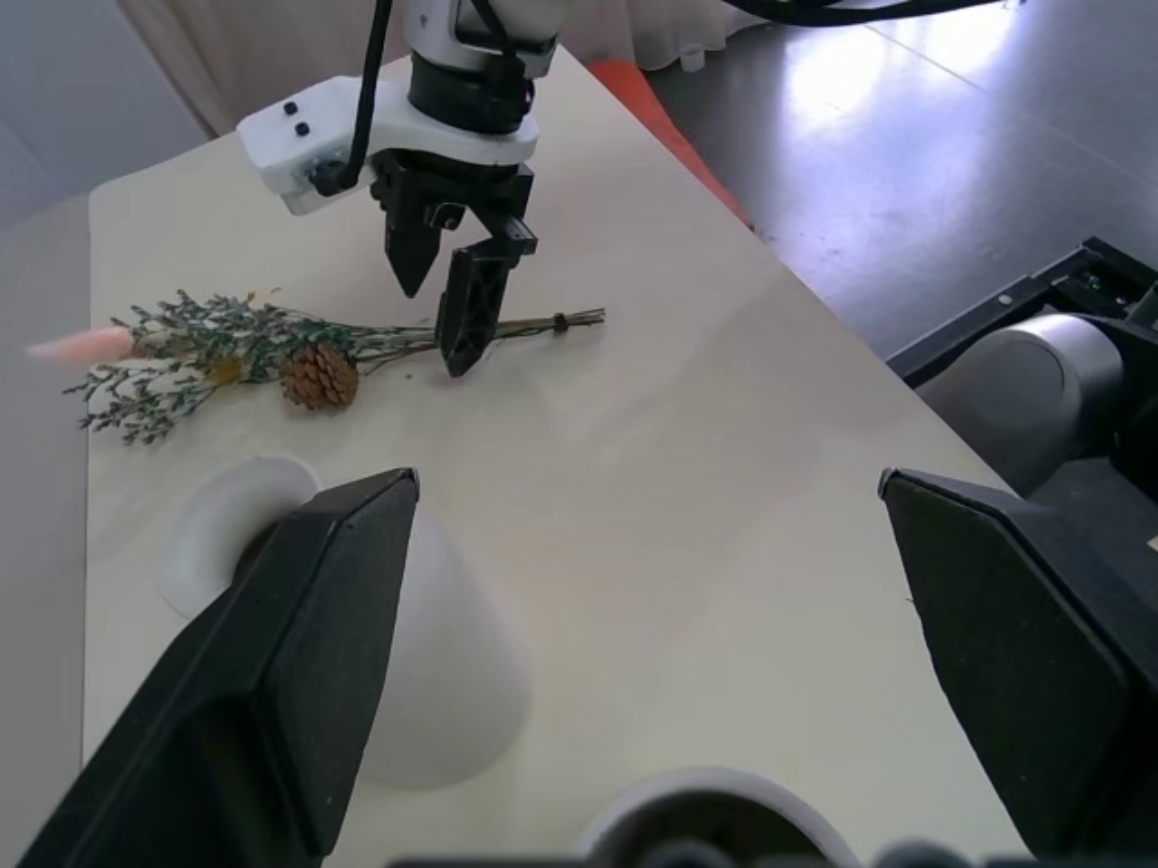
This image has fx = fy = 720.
[request] What would you say the width of the pine cone @ (319, 375) is?
A: 5.4 cm B: 3.8 cm
[reply] B
[request] Give me the range from the camera to the pine cone @ (319, 375).
A: 24.9 cm B: 36.6 cm
[reply] B
